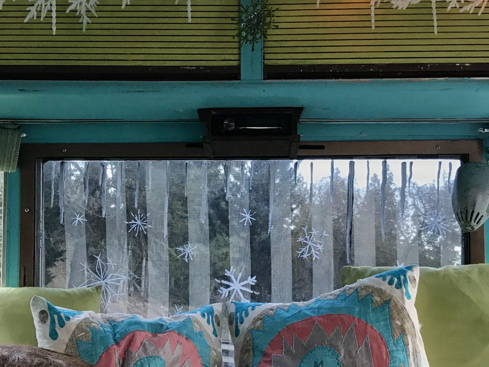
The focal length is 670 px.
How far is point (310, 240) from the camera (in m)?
2.543
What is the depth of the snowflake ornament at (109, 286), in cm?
252.5
